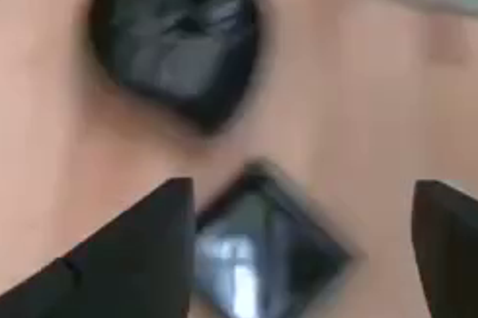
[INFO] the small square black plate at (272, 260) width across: 6.1 cm.
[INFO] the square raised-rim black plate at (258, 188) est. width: 6.2 cm.
